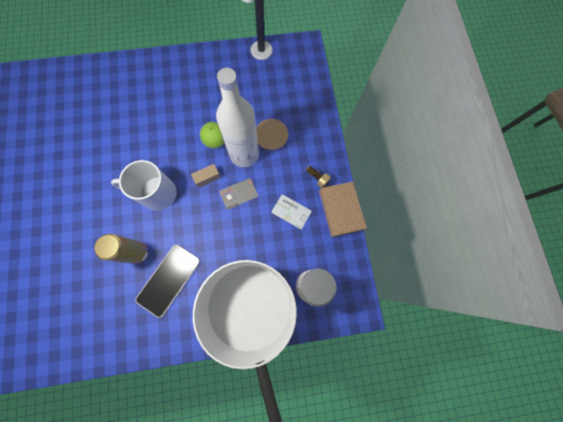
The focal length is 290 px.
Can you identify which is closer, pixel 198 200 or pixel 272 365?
pixel 198 200

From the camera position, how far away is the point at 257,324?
667 mm

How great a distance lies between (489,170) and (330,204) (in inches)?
13.36

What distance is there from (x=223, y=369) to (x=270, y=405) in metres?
1.042

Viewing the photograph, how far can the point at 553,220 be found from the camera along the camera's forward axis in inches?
65.19

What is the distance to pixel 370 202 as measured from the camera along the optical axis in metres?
1.307

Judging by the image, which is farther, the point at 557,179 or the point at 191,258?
the point at 557,179

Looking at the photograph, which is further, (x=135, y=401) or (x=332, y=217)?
(x=135, y=401)

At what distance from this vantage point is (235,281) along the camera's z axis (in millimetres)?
687

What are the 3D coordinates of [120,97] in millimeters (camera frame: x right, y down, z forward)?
(-436, -309, 793)

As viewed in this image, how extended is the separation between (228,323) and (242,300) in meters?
0.058

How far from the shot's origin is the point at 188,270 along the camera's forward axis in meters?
0.686

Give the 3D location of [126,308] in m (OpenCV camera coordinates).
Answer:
(-0.356, 0.223, 0.671)

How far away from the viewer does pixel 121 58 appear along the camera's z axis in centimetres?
82.1

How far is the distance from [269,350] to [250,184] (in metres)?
0.388

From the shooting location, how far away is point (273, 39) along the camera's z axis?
0.850m

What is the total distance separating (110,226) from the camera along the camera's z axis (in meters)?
0.713
